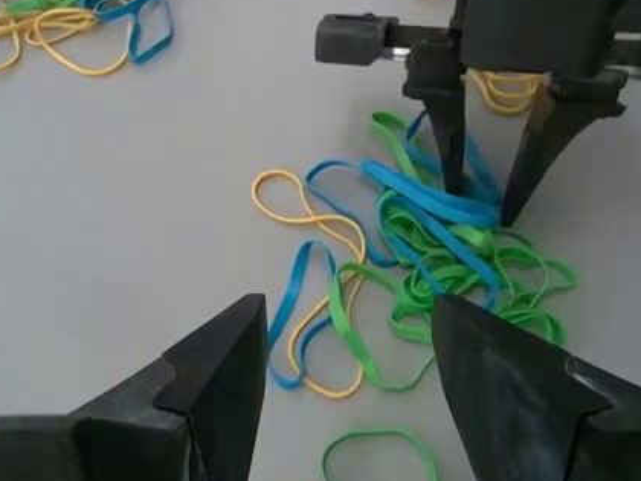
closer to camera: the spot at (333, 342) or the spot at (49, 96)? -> The spot at (333, 342).
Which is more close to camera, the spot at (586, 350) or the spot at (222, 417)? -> The spot at (222, 417).
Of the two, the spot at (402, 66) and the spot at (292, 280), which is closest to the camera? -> The spot at (292, 280).
